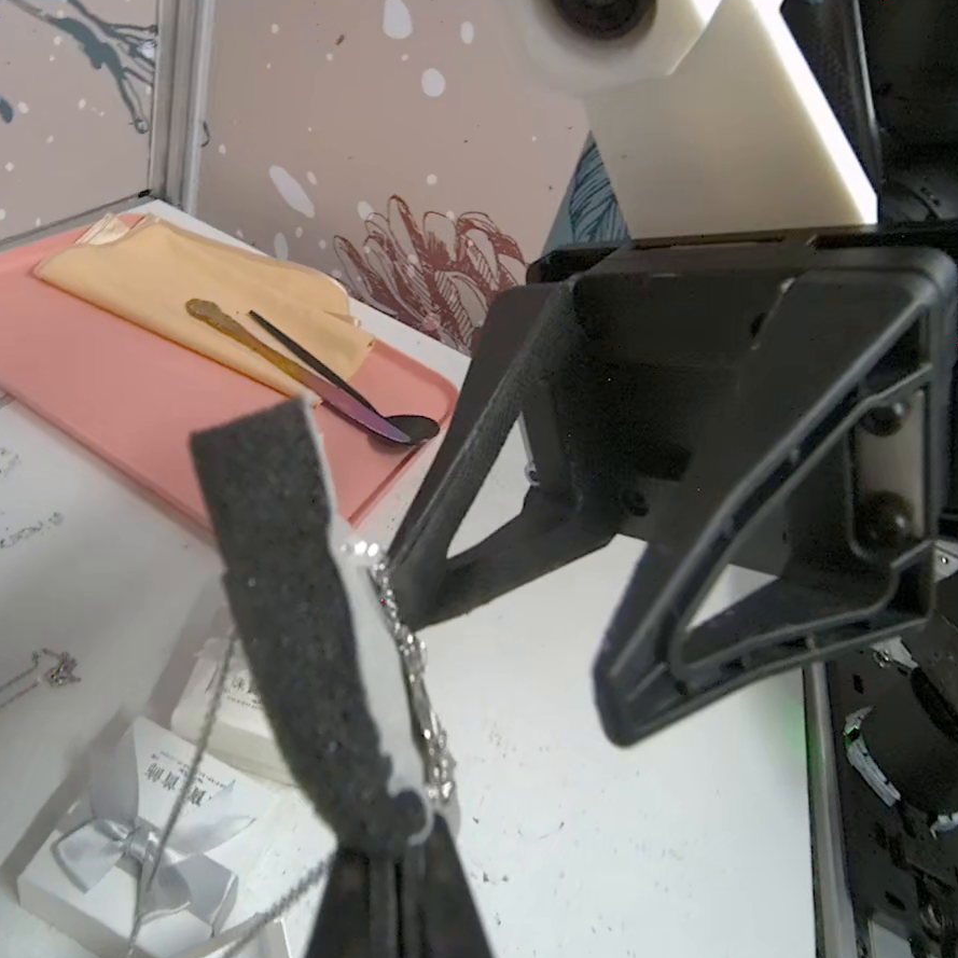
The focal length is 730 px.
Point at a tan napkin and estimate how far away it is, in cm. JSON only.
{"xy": [139, 267], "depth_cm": 65.0}
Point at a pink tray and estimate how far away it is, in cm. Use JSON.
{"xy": [117, 384], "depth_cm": 53.9}
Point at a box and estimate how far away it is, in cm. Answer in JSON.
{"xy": [88, 860], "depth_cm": 28.3}
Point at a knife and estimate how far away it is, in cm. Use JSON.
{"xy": [355, 411], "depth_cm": 58.0}
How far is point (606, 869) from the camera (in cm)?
36.4
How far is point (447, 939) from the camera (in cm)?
7.1
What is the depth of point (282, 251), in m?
0.844
